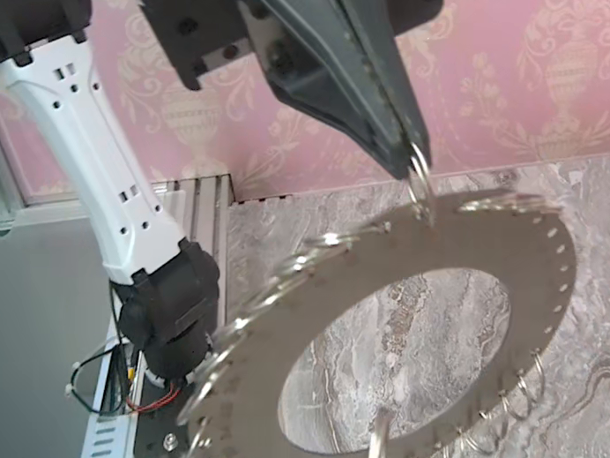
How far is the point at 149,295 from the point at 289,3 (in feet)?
1.365

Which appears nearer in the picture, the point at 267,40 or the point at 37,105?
the point at 267,40

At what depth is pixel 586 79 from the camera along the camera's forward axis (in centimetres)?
85.0

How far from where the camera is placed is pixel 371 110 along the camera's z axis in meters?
0.144

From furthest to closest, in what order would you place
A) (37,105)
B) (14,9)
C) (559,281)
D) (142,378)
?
(142,378) > (37,105) > (14,9) > (559,281)

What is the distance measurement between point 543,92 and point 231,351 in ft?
2.736

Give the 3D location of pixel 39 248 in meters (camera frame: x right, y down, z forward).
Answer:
(-0.337, 0.019, 0.812)

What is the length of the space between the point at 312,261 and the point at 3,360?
2.103 ft

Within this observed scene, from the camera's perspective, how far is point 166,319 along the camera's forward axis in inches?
21.39

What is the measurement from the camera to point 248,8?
6.90 inches

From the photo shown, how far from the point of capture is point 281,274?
0.147 meters

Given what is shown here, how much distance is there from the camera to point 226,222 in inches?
32.36

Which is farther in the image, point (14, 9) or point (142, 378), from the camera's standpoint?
point (142, 378)

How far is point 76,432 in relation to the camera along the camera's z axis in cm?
61.5

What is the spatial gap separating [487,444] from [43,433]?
16.70 inches

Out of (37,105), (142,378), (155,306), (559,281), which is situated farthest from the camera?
(142,378)

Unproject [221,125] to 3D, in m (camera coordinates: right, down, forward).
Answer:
(-0.113, -0.140, 0.848)

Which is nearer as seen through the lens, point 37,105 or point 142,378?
point 37,105

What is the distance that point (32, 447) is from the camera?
608mm

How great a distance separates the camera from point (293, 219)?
2.668ft

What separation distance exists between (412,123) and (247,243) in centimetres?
65.4

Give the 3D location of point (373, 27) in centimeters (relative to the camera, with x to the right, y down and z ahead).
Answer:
(1.8, -4.9, 14.8)

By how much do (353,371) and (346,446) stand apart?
0.079m
